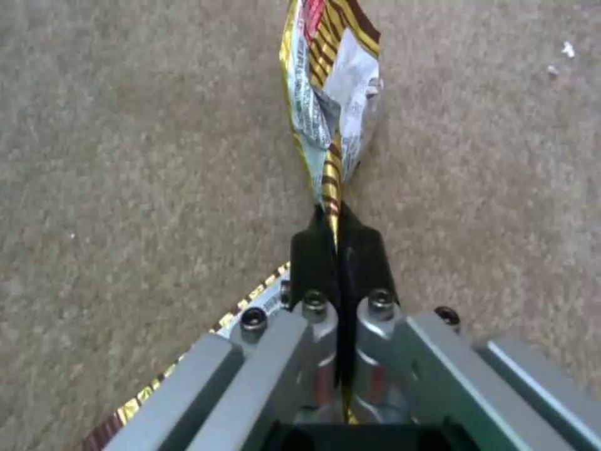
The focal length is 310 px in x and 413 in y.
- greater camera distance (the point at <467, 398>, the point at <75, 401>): The point at <75, 401>
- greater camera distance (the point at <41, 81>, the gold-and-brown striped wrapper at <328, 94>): The point at <41, 81>
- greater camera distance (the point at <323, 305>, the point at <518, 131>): The point at <518, 131>
